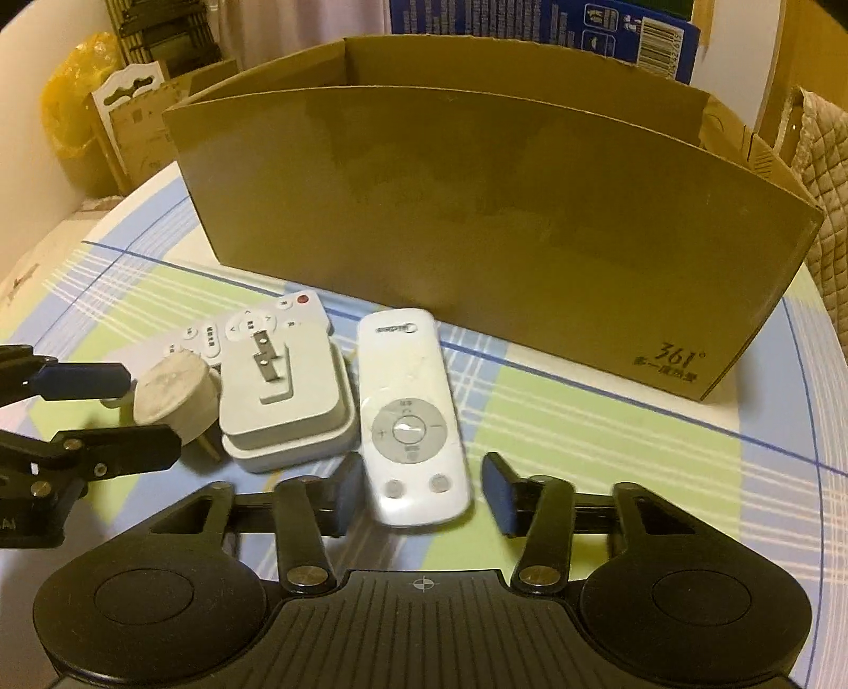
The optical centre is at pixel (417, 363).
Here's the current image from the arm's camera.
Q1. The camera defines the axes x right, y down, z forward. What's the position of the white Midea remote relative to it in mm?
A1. (-4, 36, 159)

